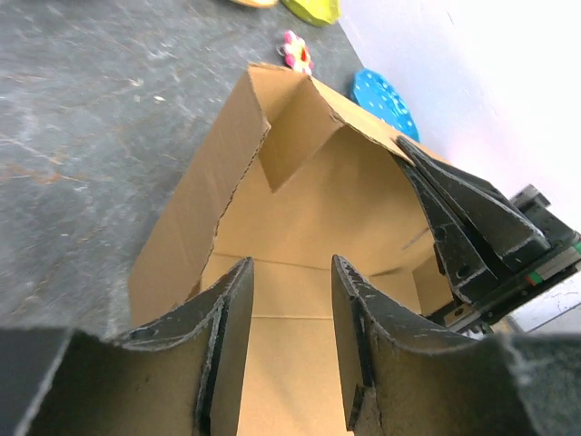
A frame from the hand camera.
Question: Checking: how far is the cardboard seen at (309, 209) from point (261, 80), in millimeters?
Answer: Around 144 mm

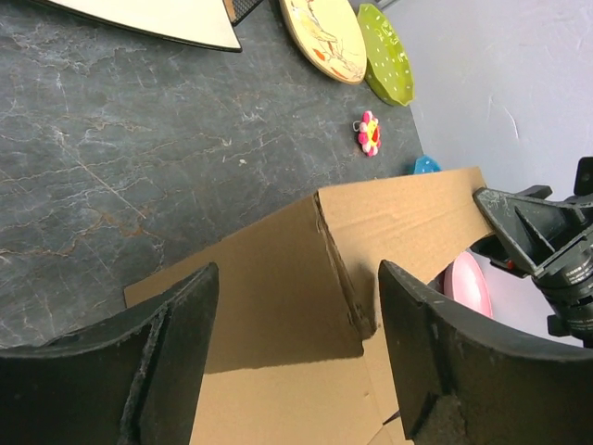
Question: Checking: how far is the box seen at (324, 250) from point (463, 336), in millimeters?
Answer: Around 70 mm

